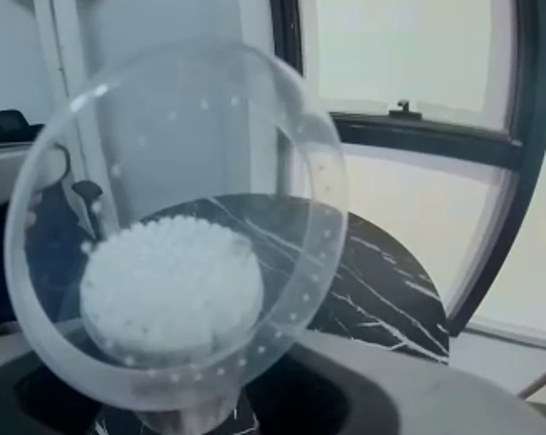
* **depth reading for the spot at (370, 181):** 106.4 cm
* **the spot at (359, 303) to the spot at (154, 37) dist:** 100.1 cm
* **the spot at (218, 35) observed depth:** 64.7 cm
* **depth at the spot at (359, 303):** 49.6 cm
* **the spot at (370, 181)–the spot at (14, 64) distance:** 175.2 cm
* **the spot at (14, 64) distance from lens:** 65.5 cm
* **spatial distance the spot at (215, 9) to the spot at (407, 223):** 106.4 cm
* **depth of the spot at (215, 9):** 60.3 cm
